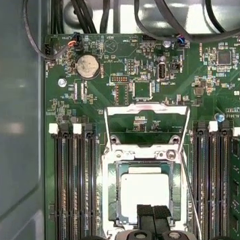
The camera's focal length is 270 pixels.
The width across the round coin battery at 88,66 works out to 0.9 inches.
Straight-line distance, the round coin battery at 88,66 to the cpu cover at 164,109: 3.1 inches.
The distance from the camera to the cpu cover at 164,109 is 9.4 inches.
